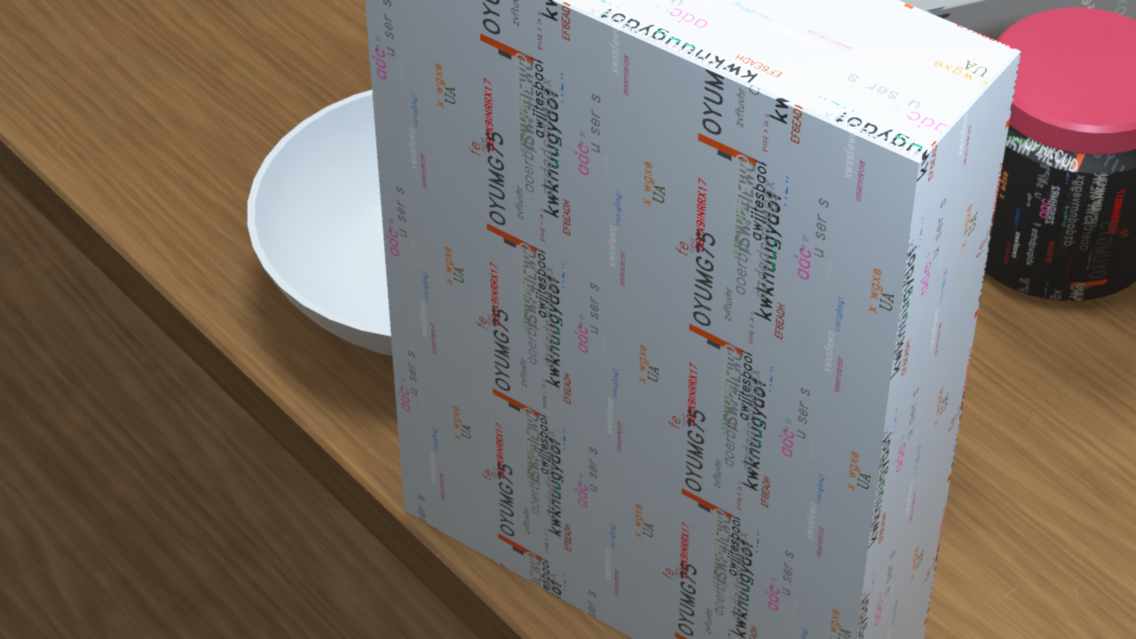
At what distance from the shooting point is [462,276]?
837 mm

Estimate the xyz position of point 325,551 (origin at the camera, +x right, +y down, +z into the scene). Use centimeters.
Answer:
(-20.5, 19.6, 209.5)

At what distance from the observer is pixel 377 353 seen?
1015 mm

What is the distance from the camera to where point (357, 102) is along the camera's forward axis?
1.05 metres

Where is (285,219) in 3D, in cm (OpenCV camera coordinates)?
(-11.8, -4.2, 103.0)

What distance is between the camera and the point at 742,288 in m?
0.75

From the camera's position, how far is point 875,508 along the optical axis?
0.78 metres

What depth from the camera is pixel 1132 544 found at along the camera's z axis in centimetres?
94.4

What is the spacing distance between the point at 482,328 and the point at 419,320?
31 mm

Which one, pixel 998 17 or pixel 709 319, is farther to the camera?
pixel 998 17

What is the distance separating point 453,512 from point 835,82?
11.78 inches

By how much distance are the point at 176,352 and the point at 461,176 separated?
4.894 feet

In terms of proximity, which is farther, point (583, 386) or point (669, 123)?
point (583, 386)

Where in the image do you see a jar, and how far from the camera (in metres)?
[1068, 159], 0.977 metres

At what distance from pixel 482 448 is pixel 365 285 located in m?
0.16

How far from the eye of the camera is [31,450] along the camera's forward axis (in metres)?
2.17

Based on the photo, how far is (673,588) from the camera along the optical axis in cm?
87.5

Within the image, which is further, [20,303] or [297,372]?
[20,303]
